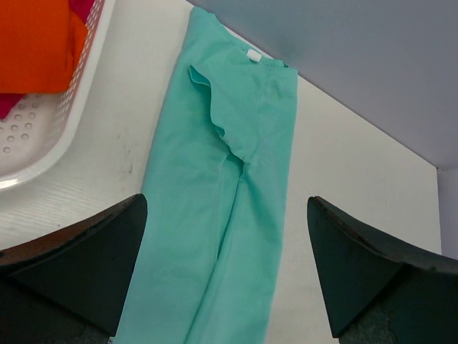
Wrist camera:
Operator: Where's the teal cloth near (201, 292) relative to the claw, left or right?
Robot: left
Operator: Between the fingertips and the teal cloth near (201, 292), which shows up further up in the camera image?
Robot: the fingertips
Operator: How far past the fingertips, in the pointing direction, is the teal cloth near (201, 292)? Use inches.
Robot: 1.4 inches
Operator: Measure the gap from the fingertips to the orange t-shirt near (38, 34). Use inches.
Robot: 10.5 inches
